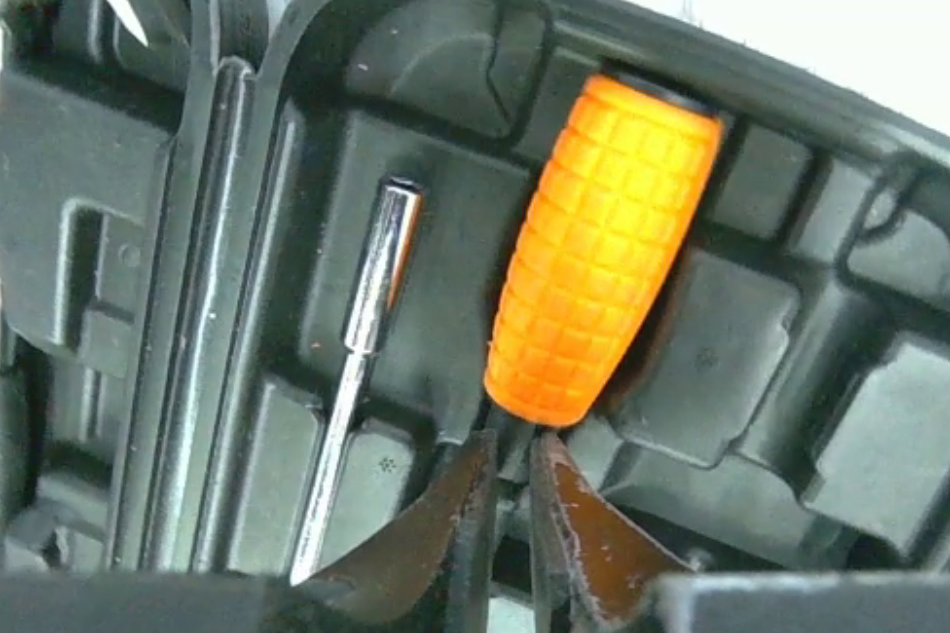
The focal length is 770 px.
[request] I'm about to grab the orange handle at x=623, y=176. How wide is it?
A) 4.4cm B) 2.5cm C) 13.6cm D) 7.7cm
[reply] B) 2.5cm
[request] Tell me the actual length of the orange handle at x=623, y=176.
A) 5.8cm B) 9.5cm C) 15.8cm D) 3.5cm
[reply] A) 5.8cm
[request] Give me the range from the camera to the orange handle at x=623, y=176.
A) 11.6cm B) 75.9cm C) 40.6cm D) 21.7cm
[reply] A) 11.6cm
[request] Checking: how far is the orange handle at x=623, y=176 from the screwdriver at x=386, y=248?
A) 8.4cm B) 4.9cm C) 14.5cm D) 25.1cm
[reply] B) 4.9cm
